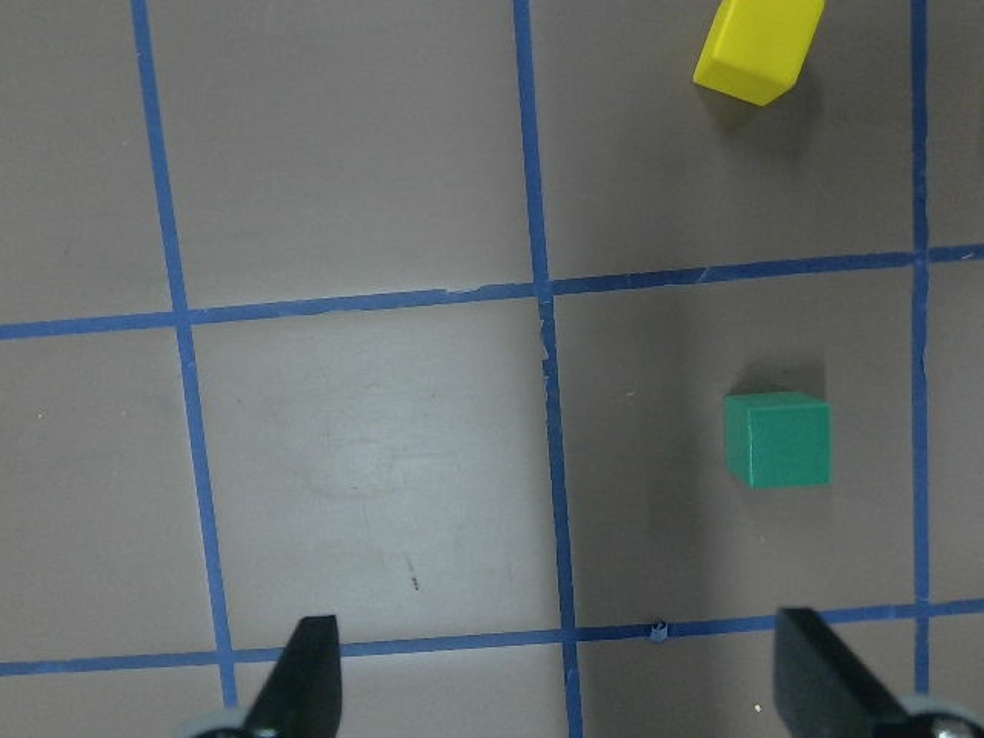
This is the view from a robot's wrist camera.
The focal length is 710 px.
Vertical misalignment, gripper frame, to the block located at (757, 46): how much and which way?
Up by 20.9 centimetres
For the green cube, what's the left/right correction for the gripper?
Right by 15.0 centimetres
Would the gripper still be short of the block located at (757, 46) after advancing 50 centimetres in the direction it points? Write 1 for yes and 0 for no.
0
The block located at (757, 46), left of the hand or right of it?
Right
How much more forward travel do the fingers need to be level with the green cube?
26.0 centimetres
